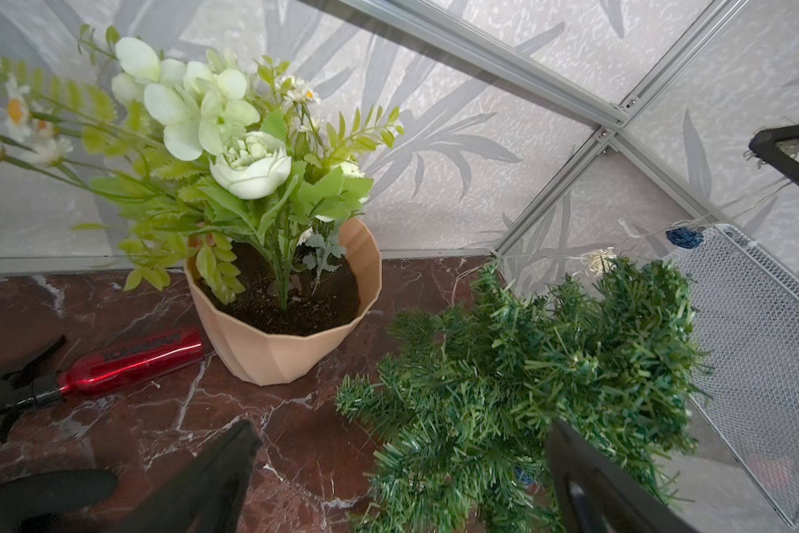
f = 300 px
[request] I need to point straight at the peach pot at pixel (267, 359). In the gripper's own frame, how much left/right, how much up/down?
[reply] Left by 13 centimetres; down by 12 centimetres.
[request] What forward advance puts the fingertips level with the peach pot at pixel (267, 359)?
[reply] Roughly 16 centimetres.
